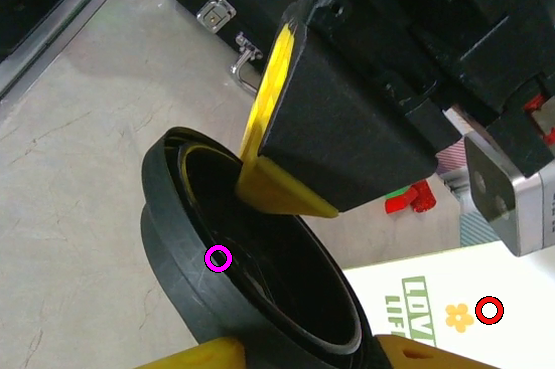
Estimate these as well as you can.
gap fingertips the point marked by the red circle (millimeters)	280
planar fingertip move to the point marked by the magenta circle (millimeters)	20 to the left, then 26 up
